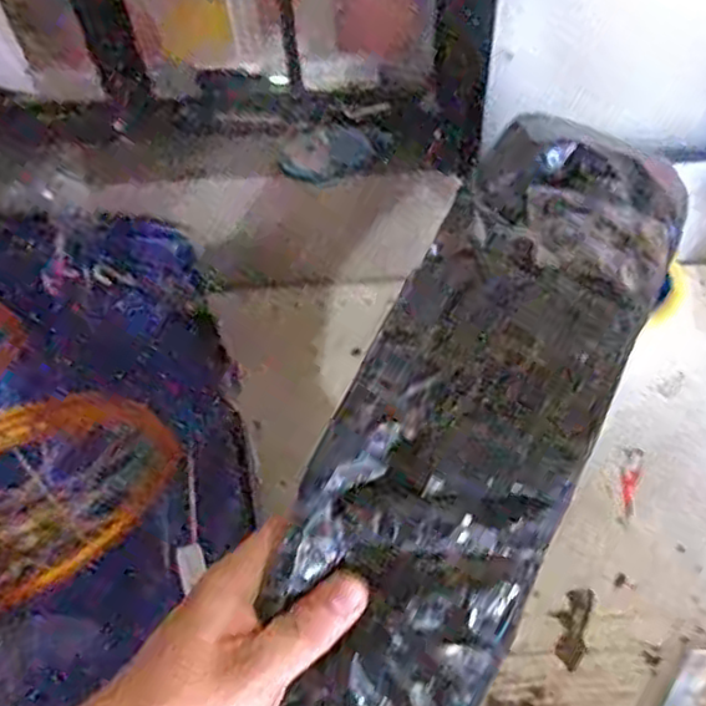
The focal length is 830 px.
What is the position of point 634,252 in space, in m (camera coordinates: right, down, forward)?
(0.129, -0.046, 0.375)

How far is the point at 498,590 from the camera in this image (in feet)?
1.040

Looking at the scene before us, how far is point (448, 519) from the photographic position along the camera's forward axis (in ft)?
1.065

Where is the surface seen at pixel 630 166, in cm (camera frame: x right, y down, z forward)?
(13.4, -8.9, 40.0)

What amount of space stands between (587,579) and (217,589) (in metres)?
0.482

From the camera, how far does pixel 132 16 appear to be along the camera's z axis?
0.764 metres

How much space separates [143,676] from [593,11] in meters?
0.625

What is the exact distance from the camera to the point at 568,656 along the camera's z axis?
0.702m

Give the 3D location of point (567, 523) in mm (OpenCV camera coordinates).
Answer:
(203, 161, 761)

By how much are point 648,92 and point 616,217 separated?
0.414m

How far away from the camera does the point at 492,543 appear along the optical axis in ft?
1.048

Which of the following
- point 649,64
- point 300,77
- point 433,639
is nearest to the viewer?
point 433,639

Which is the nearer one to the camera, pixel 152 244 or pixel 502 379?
pixel 502 379

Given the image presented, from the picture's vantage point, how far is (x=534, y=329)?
347mm

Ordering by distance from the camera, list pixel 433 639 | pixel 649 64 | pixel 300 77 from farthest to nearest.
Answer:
pixel 300 77
pixel 649 64
pixel 433 639

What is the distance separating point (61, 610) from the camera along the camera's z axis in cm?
65.2

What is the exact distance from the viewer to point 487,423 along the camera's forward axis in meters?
0.335

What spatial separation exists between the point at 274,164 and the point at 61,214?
20.0cm

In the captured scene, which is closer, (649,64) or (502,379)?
(502,379)

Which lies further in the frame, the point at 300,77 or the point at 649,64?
the point at 300,77

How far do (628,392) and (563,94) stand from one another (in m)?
0.294

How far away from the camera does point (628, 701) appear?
0.677 metres

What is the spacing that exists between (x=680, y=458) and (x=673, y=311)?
0.516 feet
